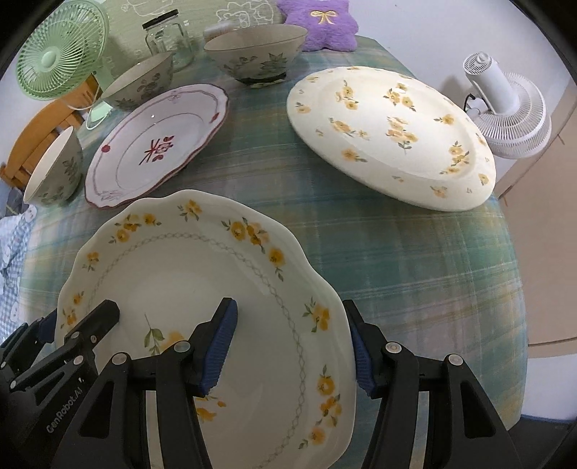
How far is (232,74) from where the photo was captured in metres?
0.197

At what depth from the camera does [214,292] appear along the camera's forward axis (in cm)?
12.5

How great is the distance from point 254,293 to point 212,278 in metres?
0.029

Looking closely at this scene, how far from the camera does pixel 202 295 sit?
0.126 metres

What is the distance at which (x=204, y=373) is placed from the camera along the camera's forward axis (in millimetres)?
64

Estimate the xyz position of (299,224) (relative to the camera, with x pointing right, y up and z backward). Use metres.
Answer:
(0.009, 0.016, -0.154)

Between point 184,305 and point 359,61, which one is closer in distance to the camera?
point 184,305

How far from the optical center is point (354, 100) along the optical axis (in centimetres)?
19.0

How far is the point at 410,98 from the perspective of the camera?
0.183m

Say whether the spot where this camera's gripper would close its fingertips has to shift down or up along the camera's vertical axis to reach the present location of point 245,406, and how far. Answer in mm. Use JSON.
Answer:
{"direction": "down", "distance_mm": 52}

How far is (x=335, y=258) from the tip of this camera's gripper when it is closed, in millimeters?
45

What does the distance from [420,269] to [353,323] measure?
0.080m

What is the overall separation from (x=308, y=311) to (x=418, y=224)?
0.111 metres

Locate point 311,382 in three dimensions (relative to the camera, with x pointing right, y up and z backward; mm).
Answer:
(12, -65, -92)

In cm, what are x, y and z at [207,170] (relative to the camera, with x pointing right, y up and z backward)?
(-7.0, 6.8, -18.0)

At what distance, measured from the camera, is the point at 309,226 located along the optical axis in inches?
6.02

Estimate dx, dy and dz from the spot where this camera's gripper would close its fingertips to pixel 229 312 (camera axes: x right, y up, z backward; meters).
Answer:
(-0.029, 0.005, 0.026)

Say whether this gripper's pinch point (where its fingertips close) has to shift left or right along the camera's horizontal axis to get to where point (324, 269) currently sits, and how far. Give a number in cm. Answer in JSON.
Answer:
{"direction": "right", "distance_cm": 2.3}

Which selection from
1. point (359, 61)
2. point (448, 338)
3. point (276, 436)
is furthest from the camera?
point (359, 61)

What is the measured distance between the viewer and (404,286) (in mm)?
133

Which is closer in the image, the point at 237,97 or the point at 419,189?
the point at 419,189

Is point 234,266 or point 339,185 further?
point 339,185

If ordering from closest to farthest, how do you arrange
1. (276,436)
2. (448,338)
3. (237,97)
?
(276,436) → (448,338) → (237,97)

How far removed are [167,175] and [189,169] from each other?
1.86 inches

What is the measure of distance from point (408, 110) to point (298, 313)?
0.238 m

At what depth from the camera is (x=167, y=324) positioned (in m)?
0.122

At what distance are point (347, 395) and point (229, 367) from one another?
0.067 meters
